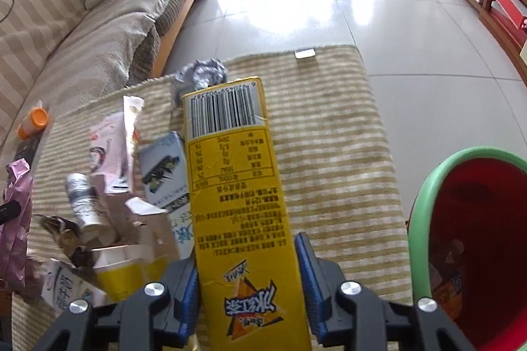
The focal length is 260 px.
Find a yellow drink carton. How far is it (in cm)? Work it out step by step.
Location: (249, 272)
Opposite edges: (195, 246), (290, 230)
Apparent size = sqrt((290 - 195)^2 + (246 - 230)^2) = 96 px
Real size ≈ 3.5 cm
Distance from the camera = focal length * real size / apparent size = 260 * 3.5 / 96 = 9.5 cm
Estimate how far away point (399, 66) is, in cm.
79.1
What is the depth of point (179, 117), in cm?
30.3
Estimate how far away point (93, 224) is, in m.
0.205
